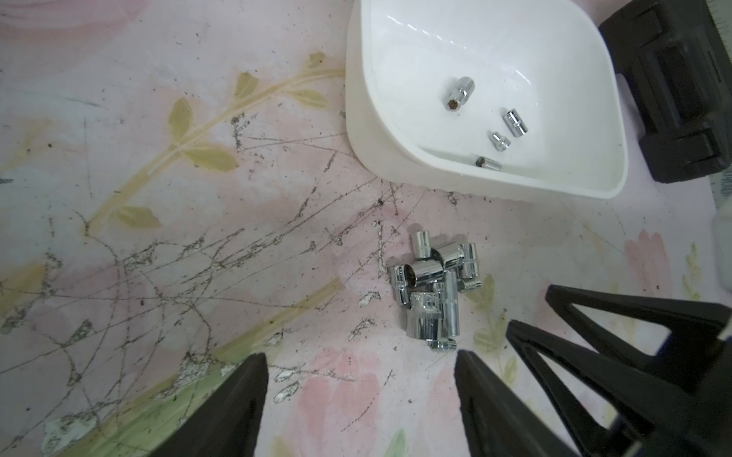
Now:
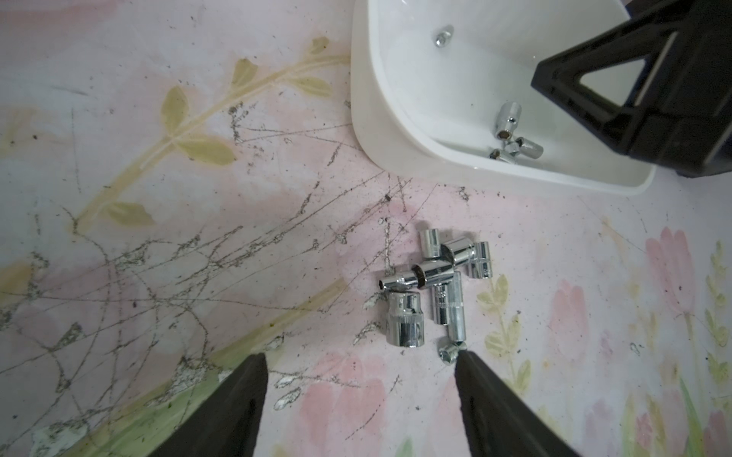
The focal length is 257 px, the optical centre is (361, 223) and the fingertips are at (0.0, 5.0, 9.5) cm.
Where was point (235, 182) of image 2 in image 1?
[237, 187]
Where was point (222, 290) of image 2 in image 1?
[225, 288]
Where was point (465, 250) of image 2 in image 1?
[453, 251]
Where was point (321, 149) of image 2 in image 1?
[318, 156]
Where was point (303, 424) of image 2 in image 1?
[301, 416]
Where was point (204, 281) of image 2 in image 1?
[208, 280]
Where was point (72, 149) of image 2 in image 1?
[84, 157]
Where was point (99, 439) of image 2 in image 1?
[108, 431]
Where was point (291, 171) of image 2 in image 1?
[290, 177]
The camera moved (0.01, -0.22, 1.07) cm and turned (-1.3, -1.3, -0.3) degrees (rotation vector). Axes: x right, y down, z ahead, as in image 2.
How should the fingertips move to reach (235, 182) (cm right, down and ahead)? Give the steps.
In image 1: (237, 187)
Lens distortion: small
Without the rotation = (237, 187) rotated by (1.3, 1.3, 0.3) degrees = (244, 181)
Disparity in x = 244 − 235 = 9 px, too small to triangulate
Estimated depth ≈ 14.8 cm
Right of the camera ≈ -7.3 cm
Down from the camera ≈ -2.2 cm
From the fingertips = (right, down, depth) − fingertips = (-7.3, -2.2, 14.8) − (0.0, 5.0, 9.5) = (-7.3, -7.2, 5.3) cm
Between the fingers? no
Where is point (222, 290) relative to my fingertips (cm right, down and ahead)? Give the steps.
In image 1: (225, 288)
Lens distortion: small, but non-square pixels can throw off triangulation
Estimated depth ≈ 13.9 cm
Right of the camera ≈ -7.5 cm
Down from the camera ≈ 3.4 cm
From the fingertips = (right, down, depth) − fingertips = (-7.5, 3.4, 13.9) − (0.0, 5.0, 9.5) = (-7.5, -1.6, 4.4) cm
Between the fingers? no
